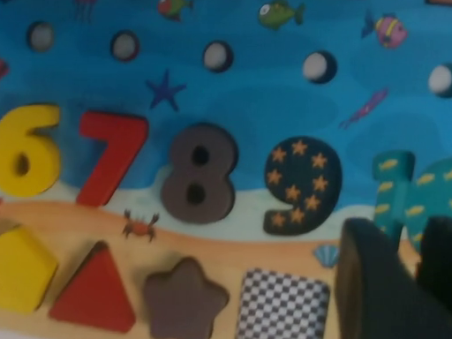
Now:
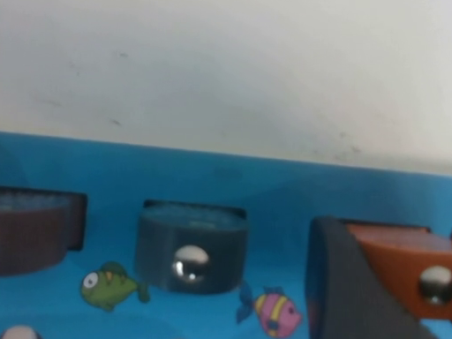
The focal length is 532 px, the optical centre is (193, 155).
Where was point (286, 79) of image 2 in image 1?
out of view
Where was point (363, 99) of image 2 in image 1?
out of view
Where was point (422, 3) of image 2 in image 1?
out of view
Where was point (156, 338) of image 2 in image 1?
[306, 48]
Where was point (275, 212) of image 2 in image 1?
out of view
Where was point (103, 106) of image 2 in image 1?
out of view
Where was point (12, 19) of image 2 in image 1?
out of view
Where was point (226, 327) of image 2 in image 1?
[354, 40]
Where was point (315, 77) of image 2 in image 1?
out of view
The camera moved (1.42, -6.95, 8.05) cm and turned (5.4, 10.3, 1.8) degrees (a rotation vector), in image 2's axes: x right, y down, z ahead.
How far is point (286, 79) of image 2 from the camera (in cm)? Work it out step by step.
Same point in image 1: out of view, so can't triangulate
Estimated depth ~ 13.8 cm
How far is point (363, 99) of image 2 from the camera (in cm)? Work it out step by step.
Same point in image 1: out of view, so can't triangulate
Estimated depth ~ 13.8 cm
